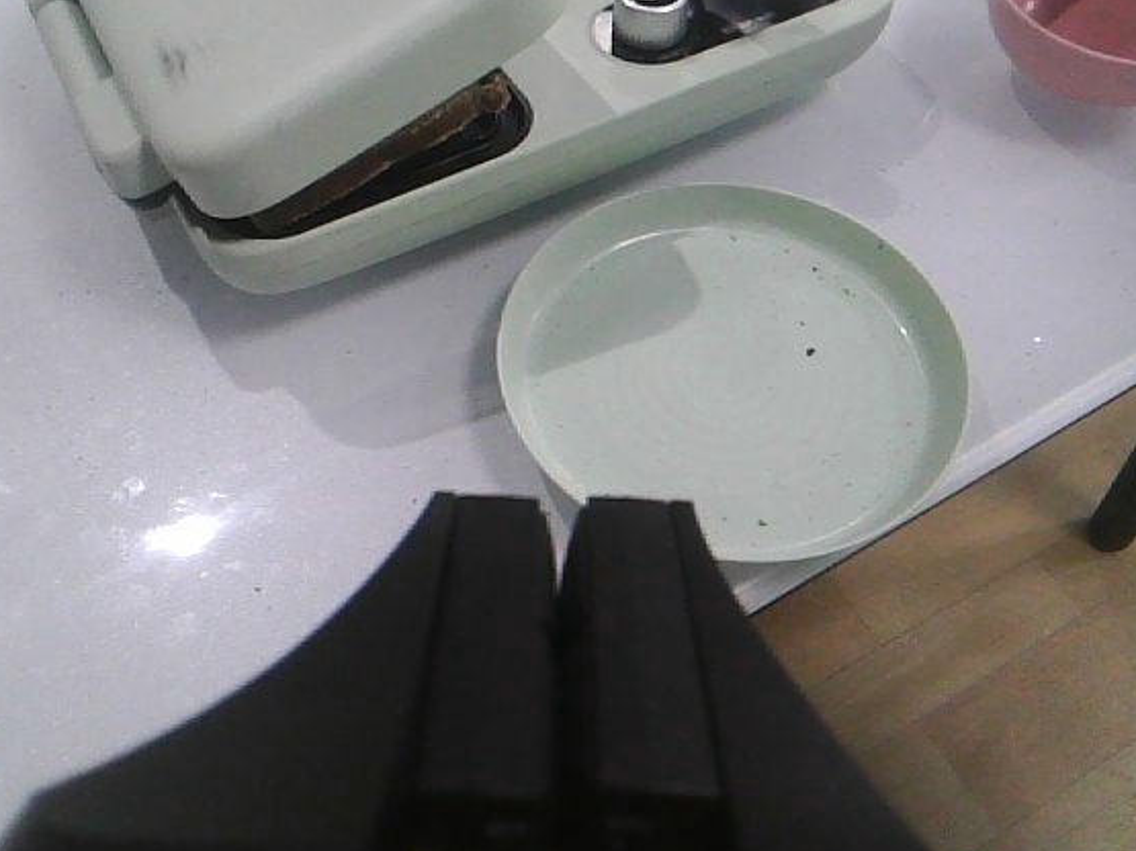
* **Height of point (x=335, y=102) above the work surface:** 10.8 cm
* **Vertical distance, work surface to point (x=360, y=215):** 5.9 cm
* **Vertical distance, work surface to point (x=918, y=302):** 1.7 cm
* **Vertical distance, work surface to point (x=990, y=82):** 0.0 cm
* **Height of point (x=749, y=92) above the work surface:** 4.1 cm
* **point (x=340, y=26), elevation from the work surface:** 12.0 cm
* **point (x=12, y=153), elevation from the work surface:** 0.0 cm
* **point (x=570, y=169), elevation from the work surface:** 3.9 cm
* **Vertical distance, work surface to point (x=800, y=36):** 5.9 cm
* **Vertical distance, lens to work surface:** 34.0 cm
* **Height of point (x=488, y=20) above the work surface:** 12.0 cm
